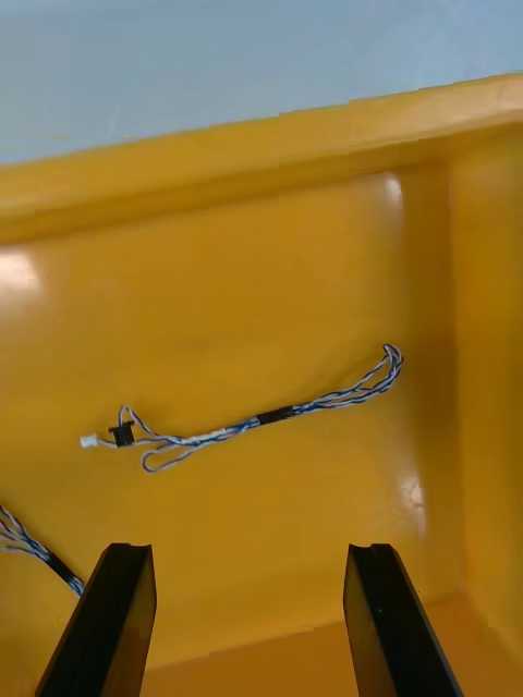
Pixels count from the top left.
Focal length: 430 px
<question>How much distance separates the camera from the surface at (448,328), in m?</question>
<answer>0.23 meters</answer>
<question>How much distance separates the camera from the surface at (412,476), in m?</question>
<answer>0.25 meters</answer>
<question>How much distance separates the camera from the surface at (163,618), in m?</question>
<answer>0.26 meters</answer>
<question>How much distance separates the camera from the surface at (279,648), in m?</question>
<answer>0.27 meters</answer>
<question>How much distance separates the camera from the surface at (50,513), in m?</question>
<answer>0.23 meters</answer>
